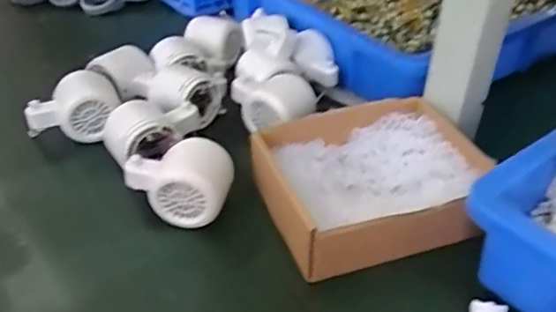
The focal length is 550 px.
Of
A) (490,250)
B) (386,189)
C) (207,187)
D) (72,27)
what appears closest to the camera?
(490,250)

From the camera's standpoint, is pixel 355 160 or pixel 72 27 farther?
pixel 72 27

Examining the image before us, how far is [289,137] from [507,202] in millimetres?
195

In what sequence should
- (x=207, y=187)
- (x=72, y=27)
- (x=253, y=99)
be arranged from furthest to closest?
(x=72, y=27) → (x=253, y=99) → (x=207, y=187)

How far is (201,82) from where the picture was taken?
535 mm

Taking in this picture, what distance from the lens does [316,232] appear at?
1.208ft

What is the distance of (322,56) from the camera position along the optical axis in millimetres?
590

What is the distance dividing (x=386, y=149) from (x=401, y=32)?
29.4 cm

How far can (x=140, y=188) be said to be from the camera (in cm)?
44.2

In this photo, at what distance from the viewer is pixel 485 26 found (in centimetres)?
43.2

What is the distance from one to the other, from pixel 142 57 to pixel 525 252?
0.427 meters

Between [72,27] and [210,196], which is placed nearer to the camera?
[210,196]

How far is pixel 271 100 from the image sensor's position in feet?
1.729

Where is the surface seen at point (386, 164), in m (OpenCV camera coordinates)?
(0.095, 0.007, 0.475)

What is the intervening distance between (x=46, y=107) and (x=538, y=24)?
527 millimetres

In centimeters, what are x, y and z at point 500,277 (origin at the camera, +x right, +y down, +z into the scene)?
(14.7, 8.0, 36.0)

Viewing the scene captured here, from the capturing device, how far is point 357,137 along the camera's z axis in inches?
19.34

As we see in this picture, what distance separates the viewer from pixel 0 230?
445 millimetres

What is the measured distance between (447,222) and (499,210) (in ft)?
0.182

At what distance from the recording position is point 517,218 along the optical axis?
0.348 m

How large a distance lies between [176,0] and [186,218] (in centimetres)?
47.1

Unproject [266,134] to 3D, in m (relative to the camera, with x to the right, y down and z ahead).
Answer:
(-0.010, -0.019, 0.470)

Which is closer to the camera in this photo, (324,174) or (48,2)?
(324,174)
